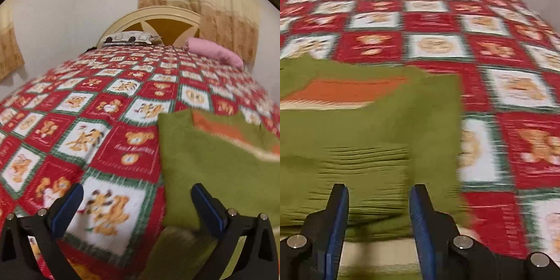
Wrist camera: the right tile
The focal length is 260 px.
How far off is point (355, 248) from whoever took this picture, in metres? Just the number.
0.144

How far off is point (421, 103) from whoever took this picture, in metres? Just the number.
0.229

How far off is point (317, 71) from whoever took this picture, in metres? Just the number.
0.282

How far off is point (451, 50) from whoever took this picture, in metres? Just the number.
0.346

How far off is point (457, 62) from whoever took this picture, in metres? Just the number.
0.324

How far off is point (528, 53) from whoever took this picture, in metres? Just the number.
0.370

